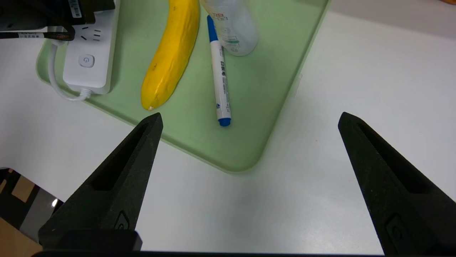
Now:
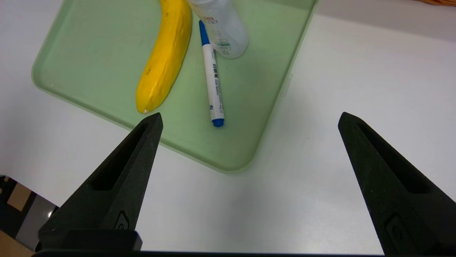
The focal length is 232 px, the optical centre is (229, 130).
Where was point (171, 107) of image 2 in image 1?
[177, 105]
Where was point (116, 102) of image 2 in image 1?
[121, 97]
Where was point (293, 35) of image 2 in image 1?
[304, 33]
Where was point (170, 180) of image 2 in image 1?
[174, 178]
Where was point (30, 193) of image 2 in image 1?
[34, 186]
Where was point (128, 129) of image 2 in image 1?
[133, 126]
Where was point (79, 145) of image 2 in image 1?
[83, 140]
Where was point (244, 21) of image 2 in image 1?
[253, 17]
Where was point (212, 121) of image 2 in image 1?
[218, 120]
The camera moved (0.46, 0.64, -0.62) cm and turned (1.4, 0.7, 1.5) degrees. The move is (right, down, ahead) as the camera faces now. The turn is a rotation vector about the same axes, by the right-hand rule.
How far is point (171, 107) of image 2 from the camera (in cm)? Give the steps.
In image 1: (177, 105)
Lens distortion: small
Without the rotation = (177, 105) rotated by (-1.4, -0.7, -1.5) degrees = (174, 112)
Shift in y = 112 - 107 = 5 px, too small to triangulate
Depth: about 31.0 cm
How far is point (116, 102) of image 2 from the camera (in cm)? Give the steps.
In image 1: (121, 97)
Lens distortion: small
Without the rotation = (121, 97) rotated by (-1.4, -0.7, -1.5) degrees = (117, 105)
Shift in y = 105 - 102 = 3 px, too small to triangulate
Depth: about 33.1 cm
